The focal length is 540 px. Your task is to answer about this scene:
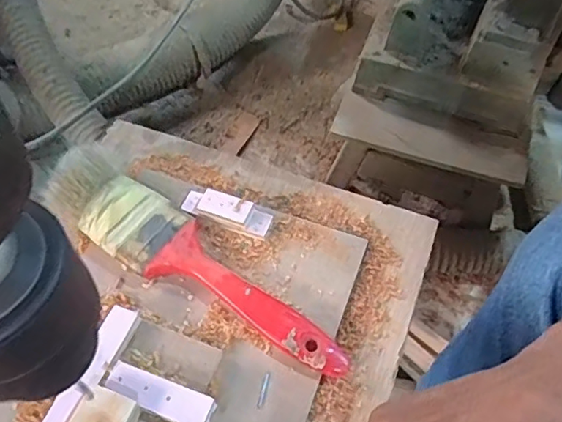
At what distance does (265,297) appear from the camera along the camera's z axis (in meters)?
0.32

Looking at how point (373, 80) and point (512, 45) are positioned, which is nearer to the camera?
point (512, 45)

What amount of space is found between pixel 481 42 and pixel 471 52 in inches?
0.66

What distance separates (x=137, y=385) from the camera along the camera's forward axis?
27.8 cm

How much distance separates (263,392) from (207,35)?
920 millimetres

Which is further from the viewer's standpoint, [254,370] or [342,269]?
[342,269]

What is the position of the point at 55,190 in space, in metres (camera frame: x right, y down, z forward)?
(-0.141, -0.013, 0.341)

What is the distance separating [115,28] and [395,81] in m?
0.80

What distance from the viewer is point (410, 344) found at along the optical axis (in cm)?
80.0

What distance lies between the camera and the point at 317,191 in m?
0.38

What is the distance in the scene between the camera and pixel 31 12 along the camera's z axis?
0.94 m

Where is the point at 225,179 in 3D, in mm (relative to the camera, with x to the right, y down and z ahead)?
(-39, -23, 384)

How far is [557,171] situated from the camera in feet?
3.22

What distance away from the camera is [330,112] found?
1096mm

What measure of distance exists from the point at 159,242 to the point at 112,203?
42mm

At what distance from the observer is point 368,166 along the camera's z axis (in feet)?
2.92

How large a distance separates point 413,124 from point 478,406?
59.0cm

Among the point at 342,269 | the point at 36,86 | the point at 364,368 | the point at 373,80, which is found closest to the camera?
the point at 364,368

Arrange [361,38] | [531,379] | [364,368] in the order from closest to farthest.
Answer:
[531,379] → [364,368] → [361,38]

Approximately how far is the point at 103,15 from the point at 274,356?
1.19m

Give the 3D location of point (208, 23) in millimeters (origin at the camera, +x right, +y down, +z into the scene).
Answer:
(-143, -371, 1076)

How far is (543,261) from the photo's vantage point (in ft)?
1.17

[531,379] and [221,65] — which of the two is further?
[221,65]
